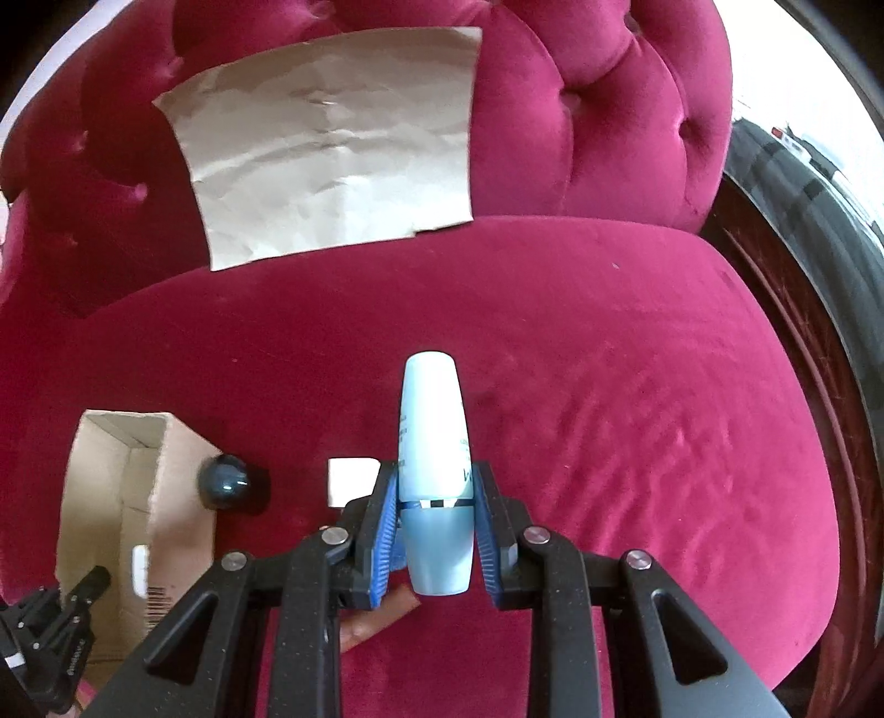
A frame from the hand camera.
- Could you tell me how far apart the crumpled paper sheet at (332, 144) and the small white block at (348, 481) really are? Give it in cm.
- ~31.1 cm
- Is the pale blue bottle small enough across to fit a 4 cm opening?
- yes
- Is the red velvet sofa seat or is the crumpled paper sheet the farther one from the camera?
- The crumpled paper sheet is more distant.
